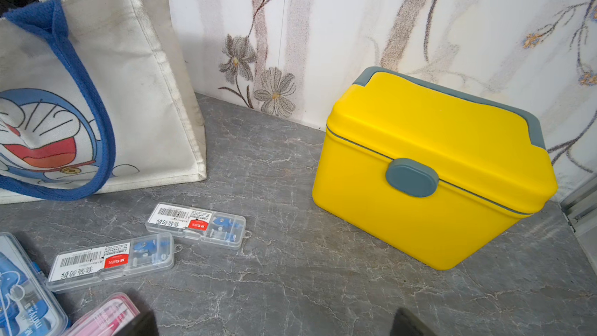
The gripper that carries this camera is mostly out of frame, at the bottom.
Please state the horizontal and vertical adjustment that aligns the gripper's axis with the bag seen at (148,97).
left by 14 centimetres and up by 6 centimetres
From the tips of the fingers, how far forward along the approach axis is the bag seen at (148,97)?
23 centimetres
